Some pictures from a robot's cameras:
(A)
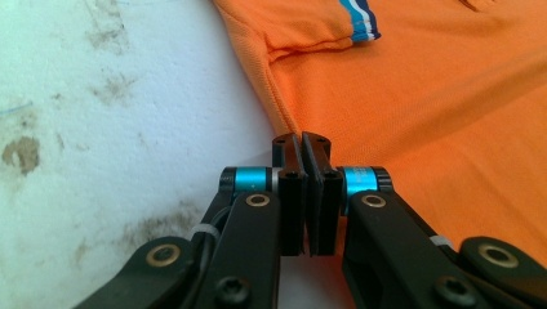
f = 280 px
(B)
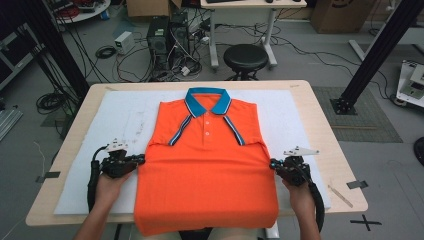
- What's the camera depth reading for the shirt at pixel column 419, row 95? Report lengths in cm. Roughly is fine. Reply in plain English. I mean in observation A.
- Approximately 15 cm.
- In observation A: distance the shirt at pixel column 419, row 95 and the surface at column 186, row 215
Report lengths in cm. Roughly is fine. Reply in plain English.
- I get 13 cm.
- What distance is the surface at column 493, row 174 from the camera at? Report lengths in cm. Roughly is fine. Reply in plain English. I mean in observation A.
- It's about 12 cm away.
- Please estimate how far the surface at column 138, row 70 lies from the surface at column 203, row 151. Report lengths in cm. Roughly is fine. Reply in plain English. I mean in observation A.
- It comes to 6 cm.
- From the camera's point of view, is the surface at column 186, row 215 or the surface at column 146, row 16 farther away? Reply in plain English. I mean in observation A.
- Looks like the surface at column 146, row 16.
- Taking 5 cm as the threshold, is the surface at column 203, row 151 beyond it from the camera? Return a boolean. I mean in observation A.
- True
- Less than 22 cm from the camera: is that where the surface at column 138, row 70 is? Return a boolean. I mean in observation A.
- True
